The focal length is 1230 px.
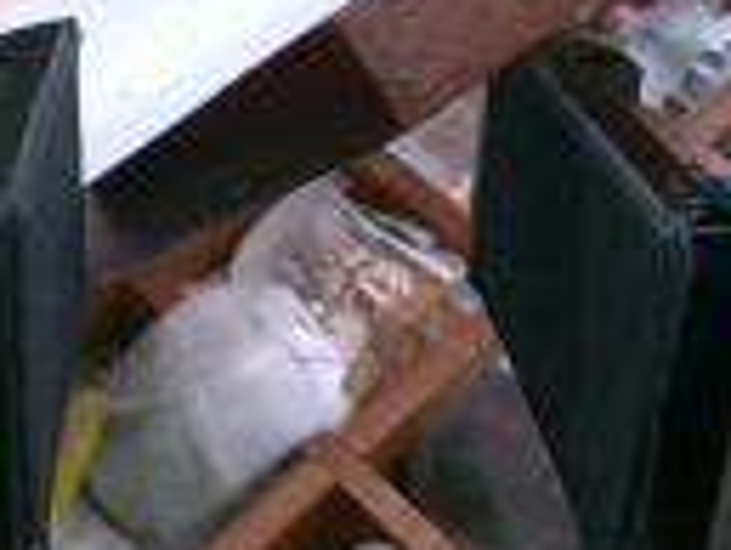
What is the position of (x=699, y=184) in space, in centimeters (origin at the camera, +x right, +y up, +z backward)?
(2.2, 0.6, -8.6)

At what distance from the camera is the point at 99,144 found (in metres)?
0.349

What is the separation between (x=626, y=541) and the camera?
93 millimetres

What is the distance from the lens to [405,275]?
282mm

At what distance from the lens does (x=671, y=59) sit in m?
0.330

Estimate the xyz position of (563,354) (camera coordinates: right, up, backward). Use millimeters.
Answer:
(15, -6, -100)

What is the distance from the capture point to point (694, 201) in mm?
84

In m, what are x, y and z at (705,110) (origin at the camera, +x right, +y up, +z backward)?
(0.084, 0.042, -0.322)

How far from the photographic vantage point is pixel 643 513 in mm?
90

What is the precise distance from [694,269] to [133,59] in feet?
1.022

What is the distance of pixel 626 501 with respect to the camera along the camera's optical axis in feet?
0.297

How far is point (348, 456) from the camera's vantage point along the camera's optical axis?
0.246m

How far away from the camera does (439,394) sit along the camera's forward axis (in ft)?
0.851
